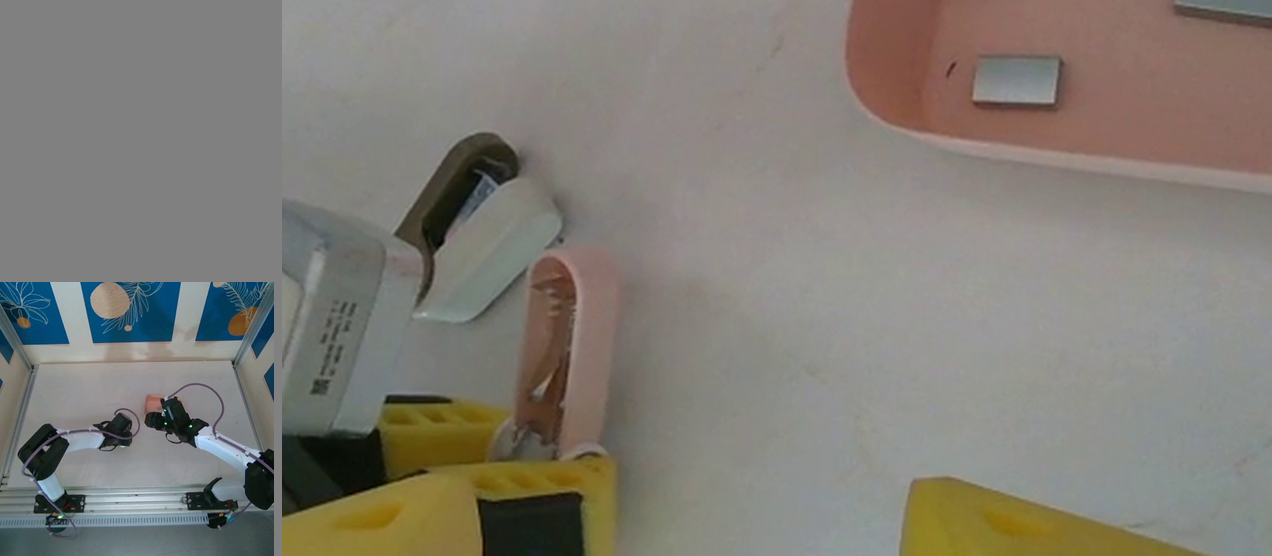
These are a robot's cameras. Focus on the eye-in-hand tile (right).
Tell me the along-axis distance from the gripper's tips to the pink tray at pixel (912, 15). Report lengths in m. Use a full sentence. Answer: In the gripper's forward direction, the gap from the tips to the pink tray at pixel (912, 15) measures 0.153 meters.
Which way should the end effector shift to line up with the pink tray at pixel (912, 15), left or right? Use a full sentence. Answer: With the gripper as reference, the pink tray at pixel (912, 15) sits to the right.
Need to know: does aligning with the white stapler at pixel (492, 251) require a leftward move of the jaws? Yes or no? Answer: yes
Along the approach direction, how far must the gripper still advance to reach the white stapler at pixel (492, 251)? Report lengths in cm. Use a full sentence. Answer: Ignoring sideways offset, the white stapler at pixel (492, 251) is ahead of the fingertips along the approach axis by 16.9 centimeters.
